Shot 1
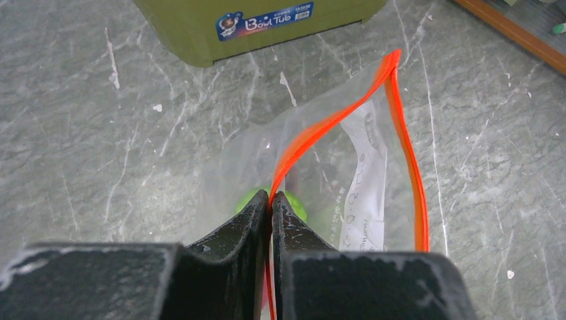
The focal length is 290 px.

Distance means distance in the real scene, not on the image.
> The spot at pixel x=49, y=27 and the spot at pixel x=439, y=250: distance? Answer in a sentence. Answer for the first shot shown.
The distance separating the spot at pixel x=49, y=27 and the spot at pixel x=439, y=250 is roughly 62.7 cm.
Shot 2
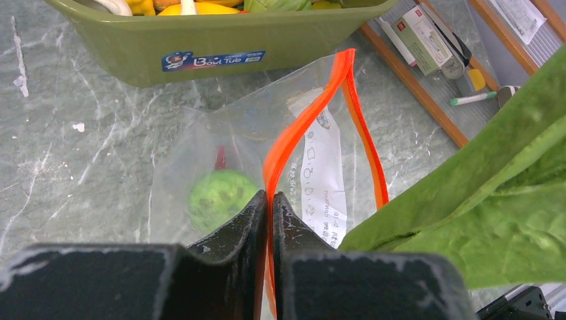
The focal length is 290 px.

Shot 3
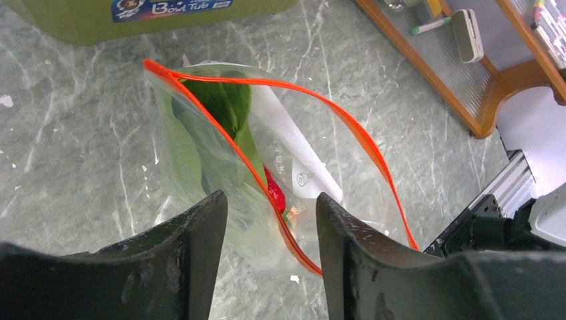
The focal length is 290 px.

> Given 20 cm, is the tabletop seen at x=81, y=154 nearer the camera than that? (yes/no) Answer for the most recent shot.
No
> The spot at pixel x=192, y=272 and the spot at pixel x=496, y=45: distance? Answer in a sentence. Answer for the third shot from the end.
Between the spot at pixel x=192, y=272 and the spot at pixel x=496, y=45, the distance is 57.2 cm.
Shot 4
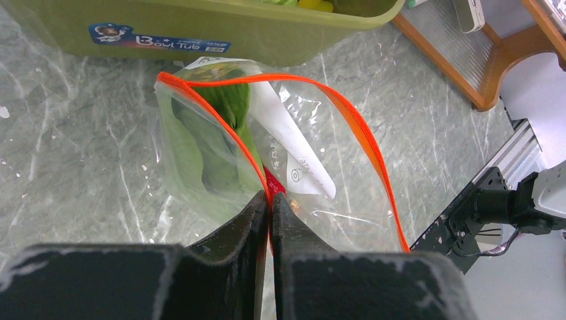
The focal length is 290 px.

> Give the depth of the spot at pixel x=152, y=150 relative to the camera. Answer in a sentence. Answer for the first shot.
Looking through the camera, the spot at pixel x=152, y=150 is about 37.8 cm away.
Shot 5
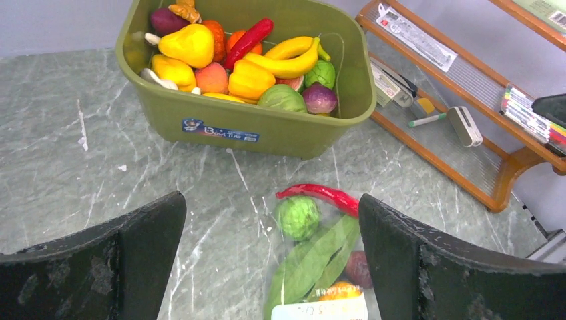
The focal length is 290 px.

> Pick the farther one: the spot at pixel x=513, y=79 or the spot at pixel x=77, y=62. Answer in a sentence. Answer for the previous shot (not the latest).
When the spot at pixel x=513, y=79 and the spot at pixel x=77, y=62 are compared by camera distance, the farther is the spot at pixel x=513, y=79.
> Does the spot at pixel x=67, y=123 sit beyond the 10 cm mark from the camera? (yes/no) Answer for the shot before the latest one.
Yes
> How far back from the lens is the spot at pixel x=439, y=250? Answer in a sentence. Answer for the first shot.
From the lens, the spot at pixel x=439, y=250 is about 36.0 cm away.
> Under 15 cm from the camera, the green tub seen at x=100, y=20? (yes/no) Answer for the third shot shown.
No
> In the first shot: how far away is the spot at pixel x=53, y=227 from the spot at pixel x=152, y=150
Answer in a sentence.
The Euclidean distance from the spot at pixel x=152, y=150 to the spot at pixel x=53, y=227 measures 14.7 cm.
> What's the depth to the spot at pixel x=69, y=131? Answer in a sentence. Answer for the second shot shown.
Judging by eye, the spot at pixel x=69, y=131 is 34.2 cm from the camera.
